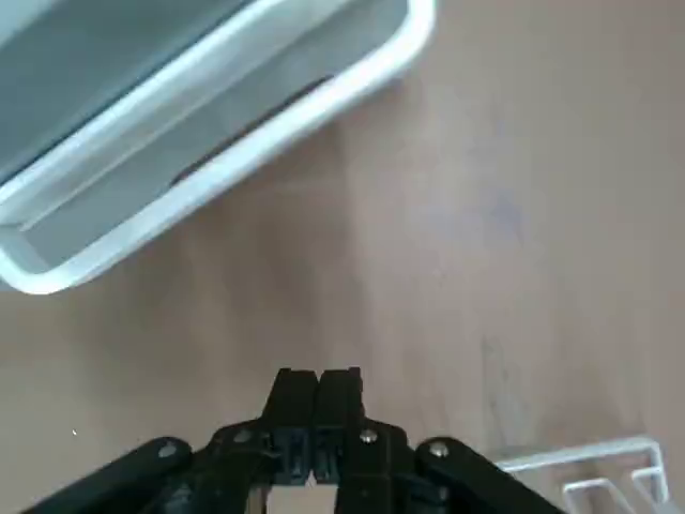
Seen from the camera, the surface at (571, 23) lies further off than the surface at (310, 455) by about 24.1 cm.
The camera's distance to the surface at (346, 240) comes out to 38.9 cm.
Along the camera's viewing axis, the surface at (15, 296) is 42.3 cm out.
